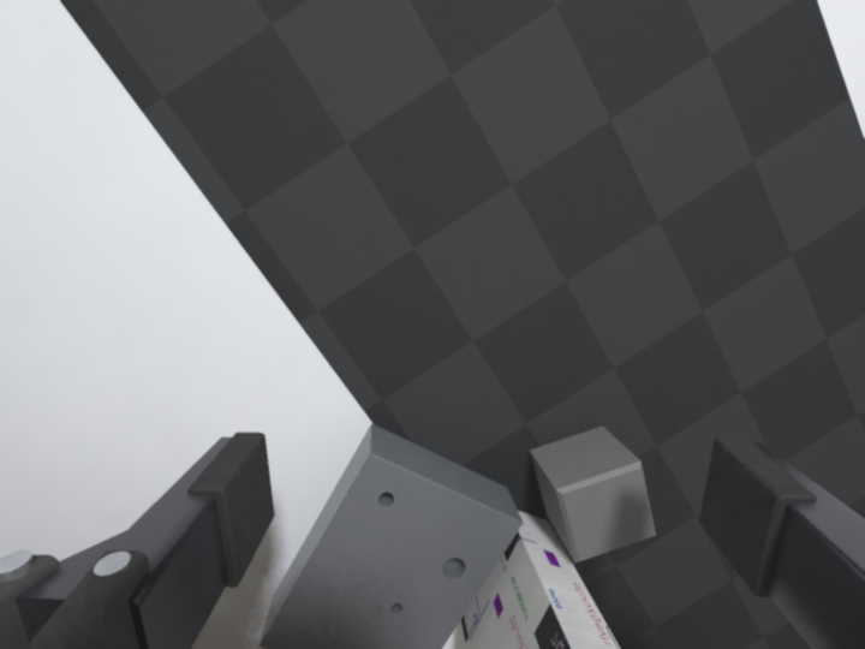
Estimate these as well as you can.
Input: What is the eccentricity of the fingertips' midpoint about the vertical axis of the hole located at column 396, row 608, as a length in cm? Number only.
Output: 7.4
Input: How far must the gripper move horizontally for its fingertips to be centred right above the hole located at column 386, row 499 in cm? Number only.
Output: 3.7
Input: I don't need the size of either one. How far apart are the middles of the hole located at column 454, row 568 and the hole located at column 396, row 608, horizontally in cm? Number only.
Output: 2.4
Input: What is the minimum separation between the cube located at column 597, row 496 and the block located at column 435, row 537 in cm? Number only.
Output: 1.2
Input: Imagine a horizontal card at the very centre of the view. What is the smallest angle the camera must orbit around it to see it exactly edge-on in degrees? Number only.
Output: 76
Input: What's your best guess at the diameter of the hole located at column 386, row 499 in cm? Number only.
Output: 0.5
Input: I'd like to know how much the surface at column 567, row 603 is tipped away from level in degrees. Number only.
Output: 90
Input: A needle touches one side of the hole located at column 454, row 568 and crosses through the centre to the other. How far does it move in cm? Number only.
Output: 0.8
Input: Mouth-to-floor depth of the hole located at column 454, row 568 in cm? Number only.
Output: 0.5
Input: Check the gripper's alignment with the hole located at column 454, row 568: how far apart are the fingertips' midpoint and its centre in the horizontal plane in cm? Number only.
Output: 5.7
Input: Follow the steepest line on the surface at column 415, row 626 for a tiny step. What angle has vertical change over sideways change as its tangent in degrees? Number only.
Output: 0
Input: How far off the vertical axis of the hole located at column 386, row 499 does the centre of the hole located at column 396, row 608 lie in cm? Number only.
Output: 4.2
